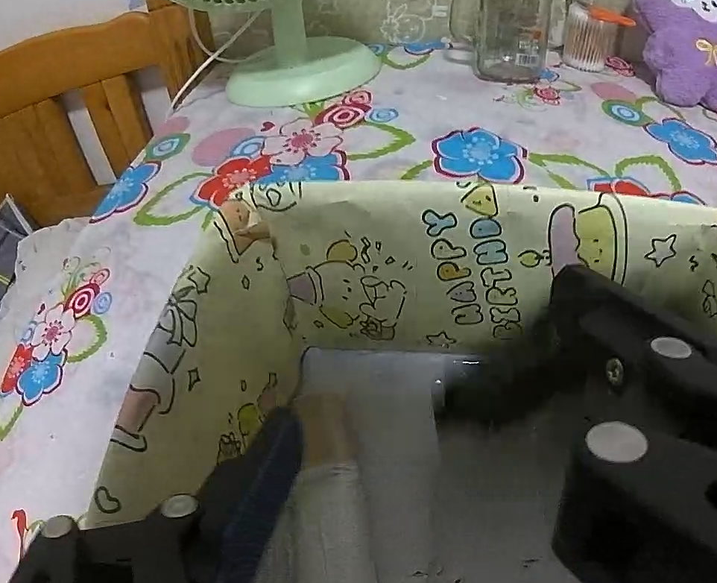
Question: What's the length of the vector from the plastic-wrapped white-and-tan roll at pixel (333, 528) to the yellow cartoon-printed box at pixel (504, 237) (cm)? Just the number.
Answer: 12.1

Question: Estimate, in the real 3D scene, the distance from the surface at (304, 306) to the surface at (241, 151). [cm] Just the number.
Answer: 23.6

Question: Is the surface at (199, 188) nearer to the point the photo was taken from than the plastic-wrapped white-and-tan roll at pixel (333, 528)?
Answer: no

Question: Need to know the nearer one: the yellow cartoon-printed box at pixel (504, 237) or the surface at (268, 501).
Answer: surface at (268, 501)

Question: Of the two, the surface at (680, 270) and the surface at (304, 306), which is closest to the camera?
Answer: surface at (680, 270)

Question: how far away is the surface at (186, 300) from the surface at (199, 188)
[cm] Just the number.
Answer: 24.5

